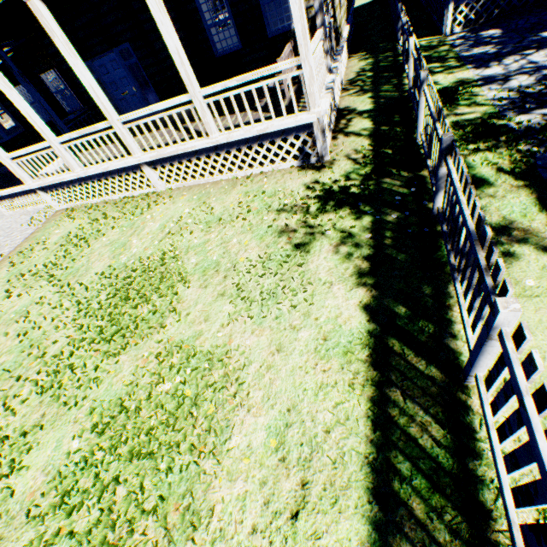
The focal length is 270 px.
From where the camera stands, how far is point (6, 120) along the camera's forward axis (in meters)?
51.7

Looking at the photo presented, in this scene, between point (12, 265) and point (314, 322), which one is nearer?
point (314, 322)

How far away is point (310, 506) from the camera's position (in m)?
2.47

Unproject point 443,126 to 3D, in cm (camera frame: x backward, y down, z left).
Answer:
(-373, -201, -231)

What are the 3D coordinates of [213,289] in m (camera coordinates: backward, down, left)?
(-4.76, 0.28, 1.05)

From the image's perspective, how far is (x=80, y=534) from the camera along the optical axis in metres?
2.84

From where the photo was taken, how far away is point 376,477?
2.46m

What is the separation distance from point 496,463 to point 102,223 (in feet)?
31.3

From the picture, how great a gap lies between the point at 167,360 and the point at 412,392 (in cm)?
321

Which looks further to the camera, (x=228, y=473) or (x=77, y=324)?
(x=77, y=324)

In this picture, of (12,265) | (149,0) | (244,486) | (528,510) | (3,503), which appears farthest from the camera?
(12,265)

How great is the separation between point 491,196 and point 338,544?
4858 mm

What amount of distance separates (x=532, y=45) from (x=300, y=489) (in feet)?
37.0

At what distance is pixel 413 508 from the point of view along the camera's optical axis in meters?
2.26

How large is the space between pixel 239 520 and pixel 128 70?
12636 mm

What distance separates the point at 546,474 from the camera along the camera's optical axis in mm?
1427

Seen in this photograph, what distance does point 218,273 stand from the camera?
16.4 feet

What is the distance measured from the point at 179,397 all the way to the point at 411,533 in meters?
2.73

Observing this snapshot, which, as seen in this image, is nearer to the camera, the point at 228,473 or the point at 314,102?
the point at 228,473

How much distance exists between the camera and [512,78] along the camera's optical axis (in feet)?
20.9

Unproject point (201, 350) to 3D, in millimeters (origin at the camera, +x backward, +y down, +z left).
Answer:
(-3963, 1121, 1046)

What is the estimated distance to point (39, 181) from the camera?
927 centimetres

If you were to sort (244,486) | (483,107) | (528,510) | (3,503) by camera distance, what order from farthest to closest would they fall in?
(483,107)
(3,503)
(244,486)
(528,510)
